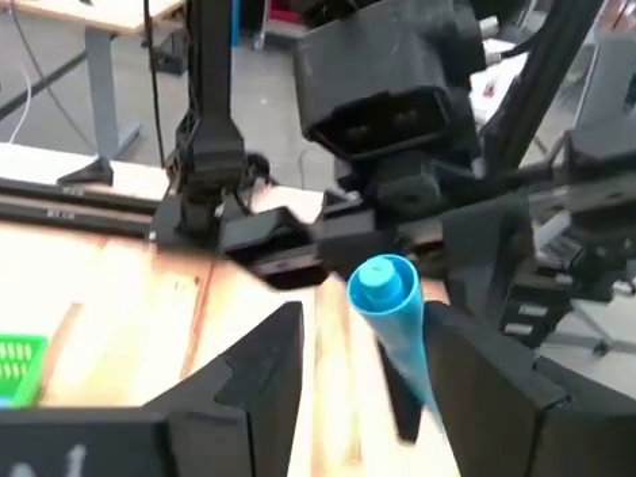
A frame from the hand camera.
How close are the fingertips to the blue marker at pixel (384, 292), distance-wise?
Around 1.0 cm.

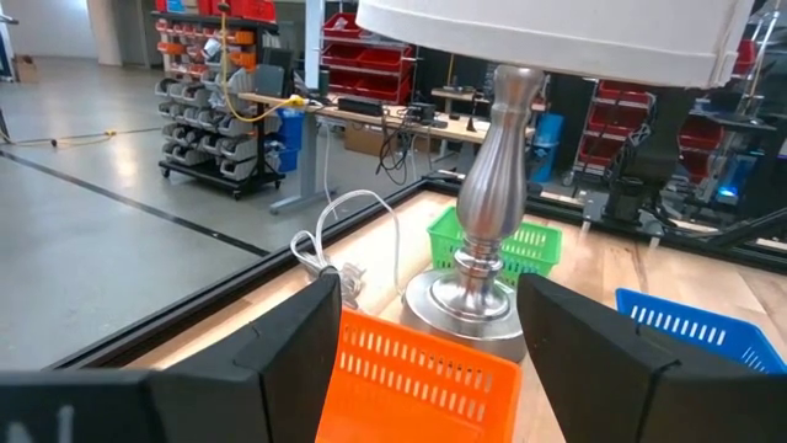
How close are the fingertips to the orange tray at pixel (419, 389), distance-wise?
Around 21.4 cm.

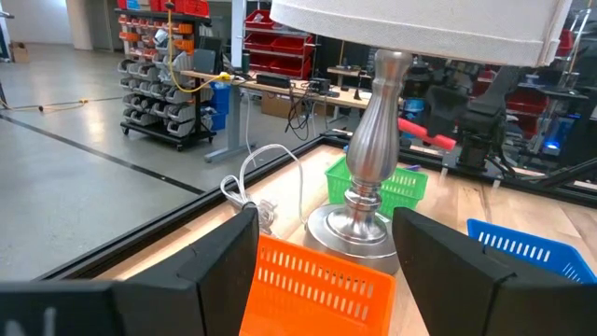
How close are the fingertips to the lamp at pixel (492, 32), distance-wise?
Around 17.7 cm.

